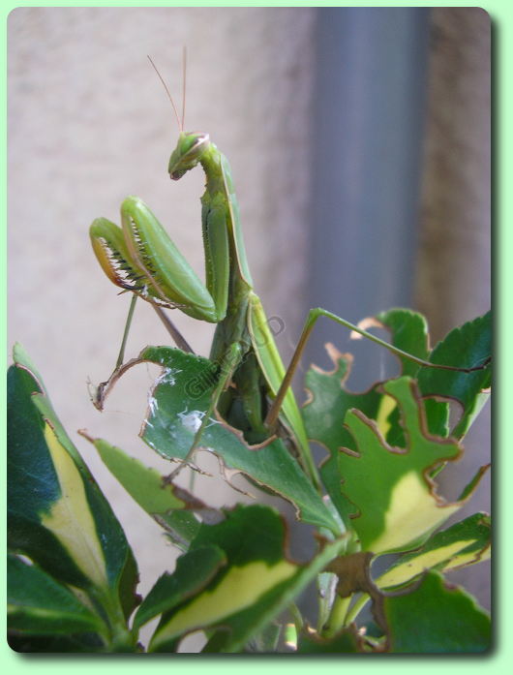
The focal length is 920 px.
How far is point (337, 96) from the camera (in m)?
0.177
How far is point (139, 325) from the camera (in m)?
0.154
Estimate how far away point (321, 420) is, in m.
0.137
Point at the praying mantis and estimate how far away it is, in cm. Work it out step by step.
Location: (215, 300)
Edge pixels: (157, 71), (319, 486)
Apparent span = √((319 − 157)² + (486 − 71)²) = 445 px
True span ≈ 6.8 cm
Depth = focal length × true span ÷ apparent span = 920 × 6.8 ÷ 445 = 14.1 cm
